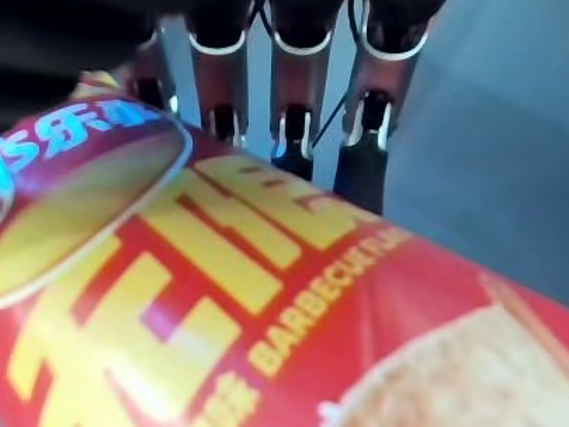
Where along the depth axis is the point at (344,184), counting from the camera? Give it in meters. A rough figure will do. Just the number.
0.12

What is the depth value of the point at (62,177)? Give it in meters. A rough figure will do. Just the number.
0.08

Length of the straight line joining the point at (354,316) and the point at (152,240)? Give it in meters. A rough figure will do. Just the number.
0.03

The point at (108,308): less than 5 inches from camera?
yes

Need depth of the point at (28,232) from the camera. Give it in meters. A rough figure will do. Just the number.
0.08

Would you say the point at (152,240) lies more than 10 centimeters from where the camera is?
no

